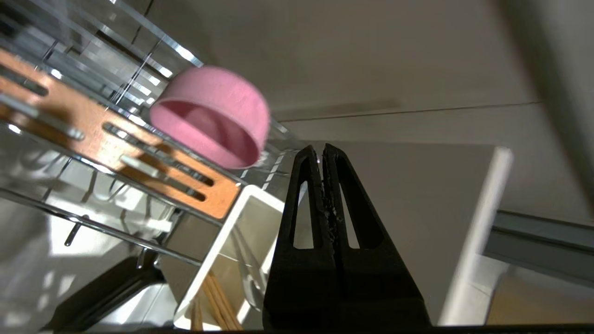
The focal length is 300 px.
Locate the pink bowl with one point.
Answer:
(218, 111)

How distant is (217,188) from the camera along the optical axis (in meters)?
0.311

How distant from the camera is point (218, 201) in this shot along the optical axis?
317 millimetres

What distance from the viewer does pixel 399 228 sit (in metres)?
0.280

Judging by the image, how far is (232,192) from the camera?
0.320 metres

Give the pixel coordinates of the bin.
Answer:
(218,241)

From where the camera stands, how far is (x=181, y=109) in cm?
31.0

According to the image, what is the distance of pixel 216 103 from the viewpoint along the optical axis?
24.6cm

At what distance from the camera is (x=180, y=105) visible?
306mm

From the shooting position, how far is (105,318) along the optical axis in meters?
0.576
